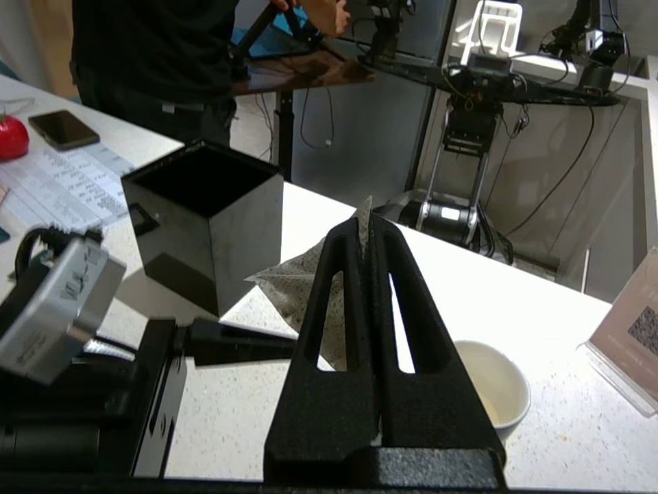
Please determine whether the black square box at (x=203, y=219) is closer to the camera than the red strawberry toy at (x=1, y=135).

yes

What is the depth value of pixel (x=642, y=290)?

Looking through the camera, pixel (x=642, y=290) is about 47.1cm away.

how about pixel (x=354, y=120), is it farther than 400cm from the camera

no

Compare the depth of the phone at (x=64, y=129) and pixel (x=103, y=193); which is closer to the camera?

Between the phone at (x=64, y=129) and pixel (x=103, y=193), the one more in the foreground is pixel (x=103, y=193).

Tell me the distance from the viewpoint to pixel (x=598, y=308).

From the viewpoint of this photo, pixel (x=598, y=308) is 59.7cm away.

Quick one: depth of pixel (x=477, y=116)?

From where the picture was taken, pixel (x=477, y=116) is about 118.8cm away.

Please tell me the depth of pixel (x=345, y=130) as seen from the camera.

Seen from the camera, pixel (x=345, y=130) lies at a depth of 162.3cm.

